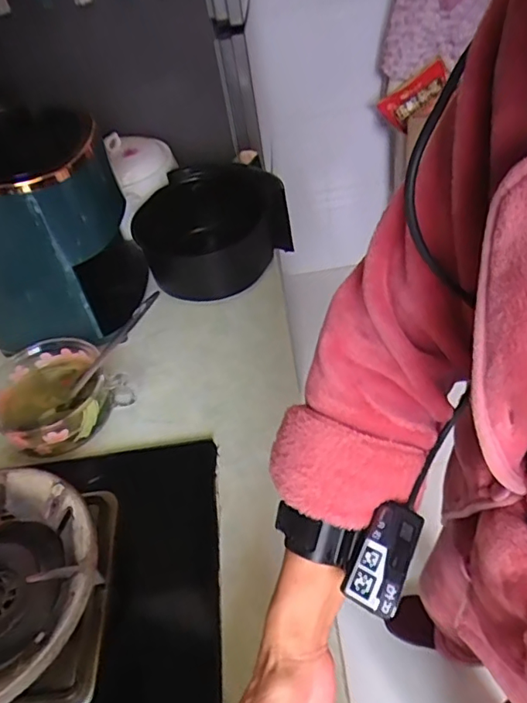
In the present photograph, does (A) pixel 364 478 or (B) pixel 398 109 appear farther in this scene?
(B) pixel 398 109

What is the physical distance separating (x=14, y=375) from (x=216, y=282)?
0.990ft

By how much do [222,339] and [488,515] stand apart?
0.45 meters

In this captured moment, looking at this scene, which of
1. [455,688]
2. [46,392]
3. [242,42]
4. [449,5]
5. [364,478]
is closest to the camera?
[364,478]

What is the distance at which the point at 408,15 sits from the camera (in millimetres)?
1331

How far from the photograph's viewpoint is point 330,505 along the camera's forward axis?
1.201 feet

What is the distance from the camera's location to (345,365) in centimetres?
37.8

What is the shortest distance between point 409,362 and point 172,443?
0.38 meters

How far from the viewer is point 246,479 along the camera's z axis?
60.7 cm

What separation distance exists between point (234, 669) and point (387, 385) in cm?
30.7

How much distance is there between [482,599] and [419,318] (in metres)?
0.26

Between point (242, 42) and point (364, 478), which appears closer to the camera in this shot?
point (364, 478)

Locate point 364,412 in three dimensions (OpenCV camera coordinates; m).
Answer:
(0.068, 0.041, 0.372)

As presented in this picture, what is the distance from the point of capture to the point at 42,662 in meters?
0.45

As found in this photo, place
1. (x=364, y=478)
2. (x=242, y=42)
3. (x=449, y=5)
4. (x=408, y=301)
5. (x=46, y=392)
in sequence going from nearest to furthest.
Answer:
1. (x=408, y=301)
2. (x=364, y=478)
3. (x=46, y=392)
4. (x=242, y=42)
5. (x=449, y=5)

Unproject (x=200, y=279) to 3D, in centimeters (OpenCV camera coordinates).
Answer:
(-9.3, -10.6, 79.1)

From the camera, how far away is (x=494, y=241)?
223 mm

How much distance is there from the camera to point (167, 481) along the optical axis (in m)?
0.98

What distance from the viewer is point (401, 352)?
35.1 cm

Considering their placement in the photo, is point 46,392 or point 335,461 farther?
point 46,392

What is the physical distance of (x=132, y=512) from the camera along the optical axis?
38.25 inches

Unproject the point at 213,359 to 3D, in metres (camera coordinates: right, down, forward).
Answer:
(-0.070, 0.011, 0.750)

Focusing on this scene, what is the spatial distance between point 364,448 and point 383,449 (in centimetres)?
1.3
